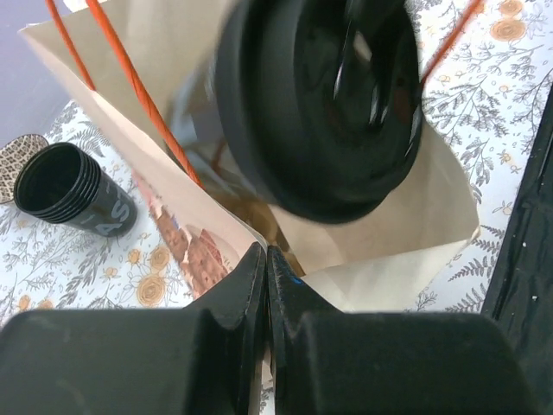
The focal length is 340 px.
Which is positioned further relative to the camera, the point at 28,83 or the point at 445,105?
the point at 28,83

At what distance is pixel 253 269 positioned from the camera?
0.109 metres

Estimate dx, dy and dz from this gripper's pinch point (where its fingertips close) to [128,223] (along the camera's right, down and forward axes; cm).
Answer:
(-18.6, -0.1, 29.9)

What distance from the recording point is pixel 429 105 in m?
0.418

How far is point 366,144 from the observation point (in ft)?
0.361

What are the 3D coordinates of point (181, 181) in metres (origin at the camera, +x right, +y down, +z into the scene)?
(-0.041, -0.013, 0.156)

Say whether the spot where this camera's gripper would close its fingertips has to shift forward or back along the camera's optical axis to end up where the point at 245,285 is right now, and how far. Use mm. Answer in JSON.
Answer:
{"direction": "back", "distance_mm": 55}

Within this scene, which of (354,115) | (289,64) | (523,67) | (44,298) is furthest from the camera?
(44,298)

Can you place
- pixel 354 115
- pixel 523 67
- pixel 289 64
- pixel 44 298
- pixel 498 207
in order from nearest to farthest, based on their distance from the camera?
1. pixel 289 64
2. pixel 354 115
3. pixel 498 207
4. pixel 523 67
5. pixel 44 298

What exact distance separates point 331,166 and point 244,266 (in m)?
0.043

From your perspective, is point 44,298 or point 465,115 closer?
point 465,115

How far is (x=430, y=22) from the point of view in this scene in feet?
1.537

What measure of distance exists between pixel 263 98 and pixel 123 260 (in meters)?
0.408

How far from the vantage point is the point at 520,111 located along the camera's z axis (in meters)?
0.384

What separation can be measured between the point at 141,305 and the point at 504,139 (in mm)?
464

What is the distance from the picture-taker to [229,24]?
96mm

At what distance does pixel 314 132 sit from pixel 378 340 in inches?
2.85

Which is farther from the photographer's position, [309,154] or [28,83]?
[28,83]

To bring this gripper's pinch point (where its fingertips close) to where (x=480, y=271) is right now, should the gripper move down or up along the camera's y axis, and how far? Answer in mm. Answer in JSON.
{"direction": "down", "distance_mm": 42}

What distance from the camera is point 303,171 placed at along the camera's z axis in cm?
10.0

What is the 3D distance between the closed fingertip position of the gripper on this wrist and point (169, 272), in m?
0.301

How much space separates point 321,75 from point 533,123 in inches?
15.66

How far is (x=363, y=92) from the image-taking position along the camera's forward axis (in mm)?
114

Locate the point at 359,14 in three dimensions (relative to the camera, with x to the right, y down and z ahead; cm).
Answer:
(2.8, -6.2, 10.7)

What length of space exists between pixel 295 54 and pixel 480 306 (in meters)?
0.327

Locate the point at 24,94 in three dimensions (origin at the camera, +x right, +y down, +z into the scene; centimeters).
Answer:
(-41.9, -19.8, 57.1)

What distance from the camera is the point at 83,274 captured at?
0.451m
